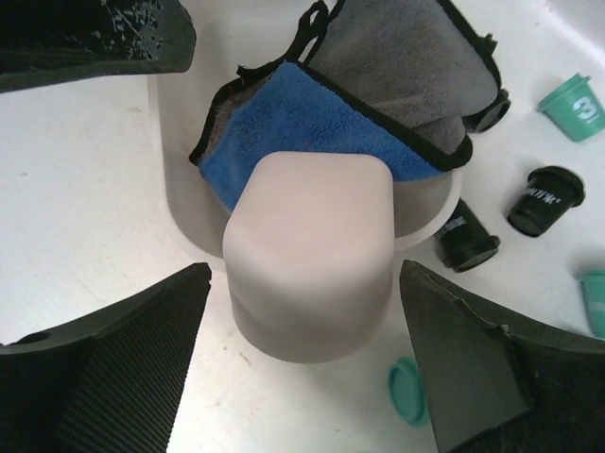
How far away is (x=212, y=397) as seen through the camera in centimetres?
21.6

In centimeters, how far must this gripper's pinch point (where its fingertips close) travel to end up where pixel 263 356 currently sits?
9.9

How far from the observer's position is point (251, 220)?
13.4 centimetres

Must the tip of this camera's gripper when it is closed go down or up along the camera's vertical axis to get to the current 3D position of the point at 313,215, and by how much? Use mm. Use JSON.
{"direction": "up", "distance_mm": 23}

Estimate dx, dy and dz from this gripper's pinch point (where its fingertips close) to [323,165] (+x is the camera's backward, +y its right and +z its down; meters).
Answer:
(-0.008, 0.013, -0.045)

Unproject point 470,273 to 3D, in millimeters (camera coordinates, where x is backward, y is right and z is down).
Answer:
(-249, 111, 30)

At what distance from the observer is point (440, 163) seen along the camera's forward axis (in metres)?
0.188

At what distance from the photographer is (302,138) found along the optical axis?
0.655ft

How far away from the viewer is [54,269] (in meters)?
0.236

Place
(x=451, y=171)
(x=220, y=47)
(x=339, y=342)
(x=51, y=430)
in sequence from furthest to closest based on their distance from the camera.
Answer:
1. (x=220, y=47)
2. (x=451, y=171)
3. (x=339, y=342)
4. (x=51, y=430)

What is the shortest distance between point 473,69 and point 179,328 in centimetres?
21.4

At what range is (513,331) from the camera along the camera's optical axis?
7.8 centimetres

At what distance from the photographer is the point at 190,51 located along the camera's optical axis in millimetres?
108

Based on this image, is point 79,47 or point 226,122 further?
point 226,122

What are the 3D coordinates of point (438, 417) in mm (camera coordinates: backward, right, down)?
(-111, 40, 57)

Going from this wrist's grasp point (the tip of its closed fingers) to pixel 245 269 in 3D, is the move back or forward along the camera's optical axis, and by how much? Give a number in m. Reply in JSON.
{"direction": "back", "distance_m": 0.021}

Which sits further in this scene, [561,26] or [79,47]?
[561,26]

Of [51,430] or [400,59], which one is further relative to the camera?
[400,59]

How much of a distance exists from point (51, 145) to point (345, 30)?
222mm

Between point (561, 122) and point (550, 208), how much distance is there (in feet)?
0.286

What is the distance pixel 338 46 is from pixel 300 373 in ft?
0.689

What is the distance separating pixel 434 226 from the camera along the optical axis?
7.46 inches

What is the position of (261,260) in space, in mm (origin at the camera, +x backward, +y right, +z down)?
(-123, -14, 10)

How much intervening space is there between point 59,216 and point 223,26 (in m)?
0.196

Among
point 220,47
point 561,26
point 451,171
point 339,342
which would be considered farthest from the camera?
point 561,26

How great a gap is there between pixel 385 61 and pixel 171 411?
0.209 m

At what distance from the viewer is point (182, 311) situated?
12.1cm
